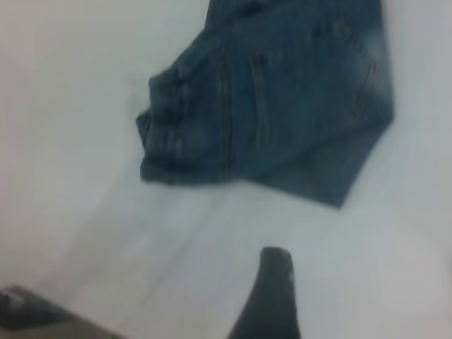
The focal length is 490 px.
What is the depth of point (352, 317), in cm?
52.4
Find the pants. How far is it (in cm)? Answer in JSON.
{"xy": [281, 89], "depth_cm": 56.8}
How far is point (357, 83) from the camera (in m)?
0.531
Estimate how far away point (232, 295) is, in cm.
57.3
